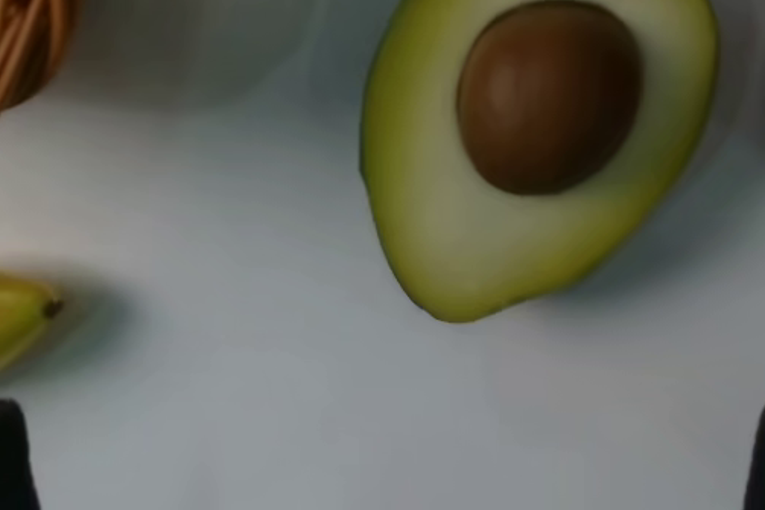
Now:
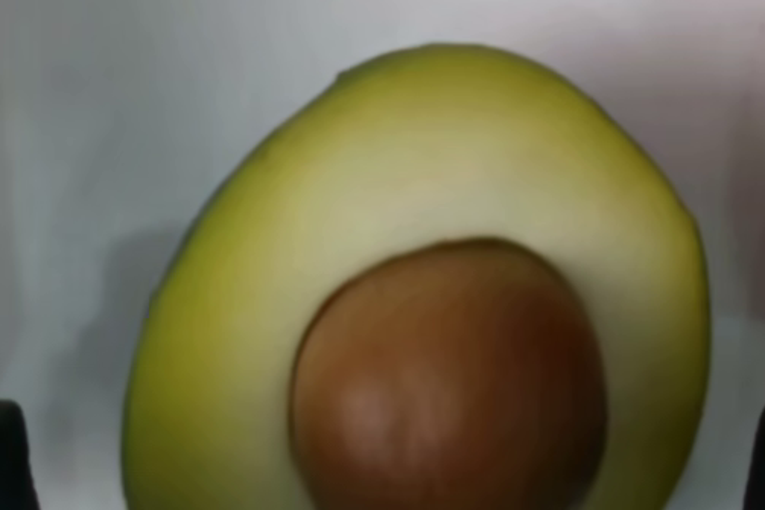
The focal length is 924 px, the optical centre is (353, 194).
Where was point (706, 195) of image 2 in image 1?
[744, 42]
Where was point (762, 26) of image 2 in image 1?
out of view
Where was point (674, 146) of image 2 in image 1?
[731, 4]
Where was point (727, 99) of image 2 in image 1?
out of view
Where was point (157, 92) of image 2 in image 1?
out of view
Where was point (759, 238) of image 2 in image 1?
out of view
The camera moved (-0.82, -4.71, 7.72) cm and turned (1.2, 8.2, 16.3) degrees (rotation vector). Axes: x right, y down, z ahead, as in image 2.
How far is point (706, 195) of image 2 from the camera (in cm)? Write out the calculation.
Same point in image 1: (744, 42)
Lens distortion: small
Without the rotation = (744, 42) rotated by (-1.2, -8.2, -16.3) degrees = (545, -13)
Disparity in y = -13 − 195 = -208 px
Pixels from centre = -13 − 194 = -207 px
Depth = (focal length × move down − pixels from centre × move ahead) / disparity = (924 × (-4.71) − (-207) × 7.72) / (-208) = (-4352.04 − (-1598.04)) / (-208) = -2754 / (-208) = 13.2 cm
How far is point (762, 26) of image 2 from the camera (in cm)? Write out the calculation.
Same point in image 1: out of view, so can't triangulate
Depth by eye ≈ 13.1 cm
